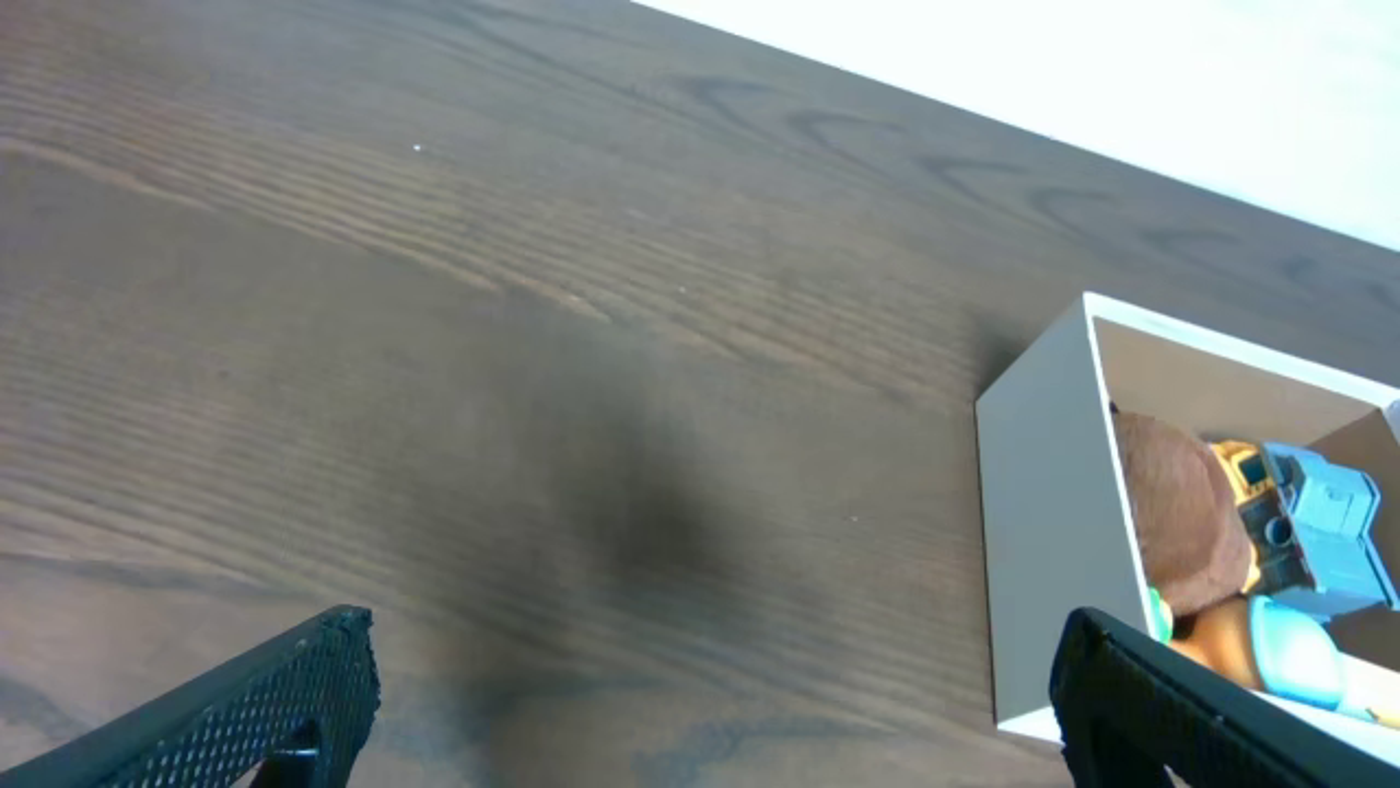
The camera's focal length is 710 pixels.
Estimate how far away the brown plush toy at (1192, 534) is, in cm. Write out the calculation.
Physical size ≈ 8.0 cm
Edges: (1168, 426), (1208, 605)
Size in the image = √((1208 − 1168)² + (605 − 426)²) = 183 px
Depth = focal length × physical size ÷ size in the image = 710 × 8.0 ÷ 183 = 31.0 cm
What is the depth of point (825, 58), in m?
0.601
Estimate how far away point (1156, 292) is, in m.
0.539
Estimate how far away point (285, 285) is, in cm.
36.1
